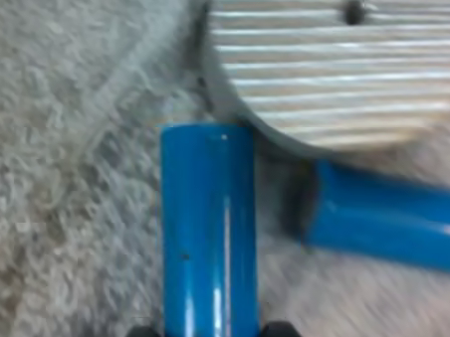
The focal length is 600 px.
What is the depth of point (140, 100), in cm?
13.1
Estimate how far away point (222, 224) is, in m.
0.094
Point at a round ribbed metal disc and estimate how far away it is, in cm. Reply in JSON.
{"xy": [346, 45], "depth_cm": 10.5}
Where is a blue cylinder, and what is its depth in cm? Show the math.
Pixel: (211, 324)
Endpoints: (164, 269), (255, 268)
Size in pixels = √((255 − 164)² + (269 − 268)²) = 91 px
True size ≈ 1.4 cm
Depth = focal length × true size ÷ size in pixels = 600 × 1.4 ÷ 91 = 9.2 cm
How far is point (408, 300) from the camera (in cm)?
13.4
